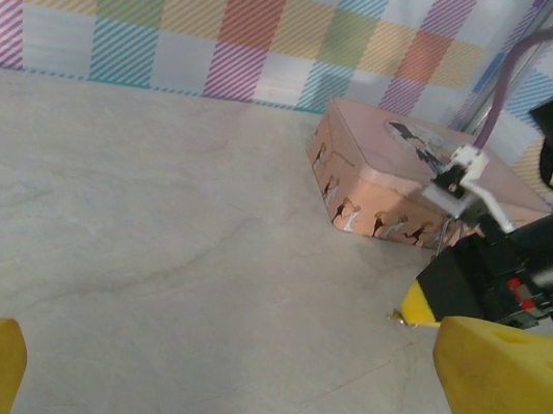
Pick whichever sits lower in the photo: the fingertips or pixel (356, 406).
pixel (356, 406)
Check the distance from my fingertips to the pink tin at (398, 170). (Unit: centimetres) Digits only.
38.1
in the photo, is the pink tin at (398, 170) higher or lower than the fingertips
higher
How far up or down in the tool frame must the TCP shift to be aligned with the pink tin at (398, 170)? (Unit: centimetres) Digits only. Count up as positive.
-9.8
